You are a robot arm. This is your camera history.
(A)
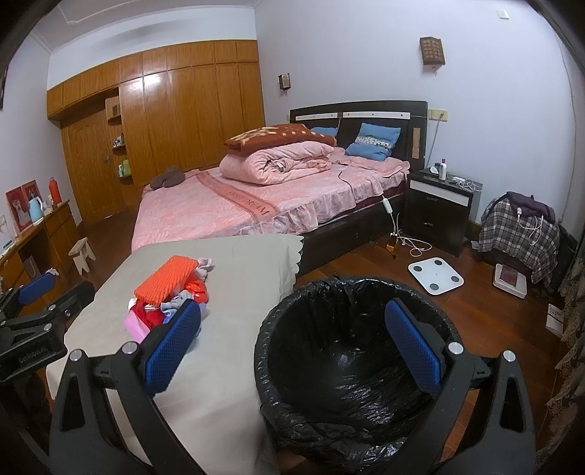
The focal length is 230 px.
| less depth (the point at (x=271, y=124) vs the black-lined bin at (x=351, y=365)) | black-lined bin at (x=351, y=365) |
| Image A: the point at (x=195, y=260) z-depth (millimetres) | 458 |
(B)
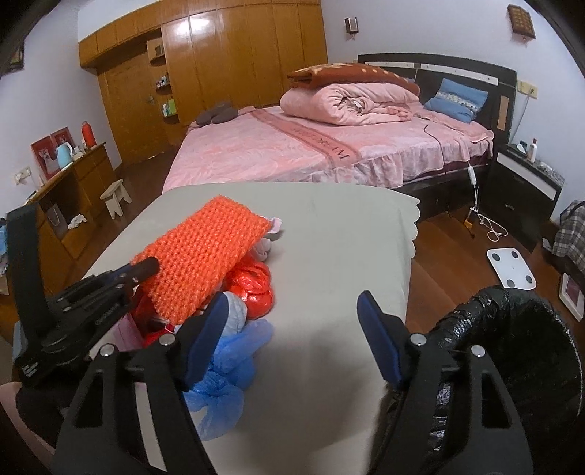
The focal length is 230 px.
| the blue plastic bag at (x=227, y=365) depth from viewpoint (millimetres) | 161 |
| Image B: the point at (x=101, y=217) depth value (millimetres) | 1589 |
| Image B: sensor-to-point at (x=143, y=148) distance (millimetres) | 2848 |
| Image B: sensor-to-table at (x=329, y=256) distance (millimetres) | 296 |
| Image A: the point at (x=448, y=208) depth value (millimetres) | 1184 |
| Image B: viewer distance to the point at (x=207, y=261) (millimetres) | 212 |
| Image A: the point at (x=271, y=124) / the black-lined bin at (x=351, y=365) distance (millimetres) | 3603 |
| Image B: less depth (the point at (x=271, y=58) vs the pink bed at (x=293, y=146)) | pink bed at (x=293, y=146) |
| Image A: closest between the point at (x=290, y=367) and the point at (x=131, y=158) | point at (x=290, y=367) |
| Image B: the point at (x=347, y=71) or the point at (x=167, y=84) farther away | point at (x=167, y=84) |
